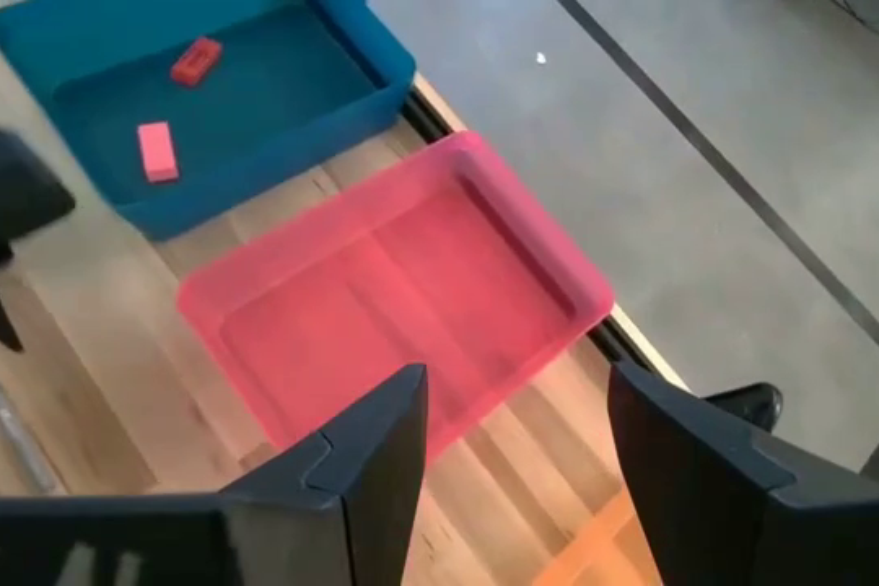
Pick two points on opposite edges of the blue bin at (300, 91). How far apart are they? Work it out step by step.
Actual size ≈ 26.7 cm
Edge pixels: (52, 119), (394, 119)
Size in pixels = 394 - 52 = 342 px
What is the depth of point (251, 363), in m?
0.382
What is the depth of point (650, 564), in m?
0.398
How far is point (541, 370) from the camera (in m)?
0.433
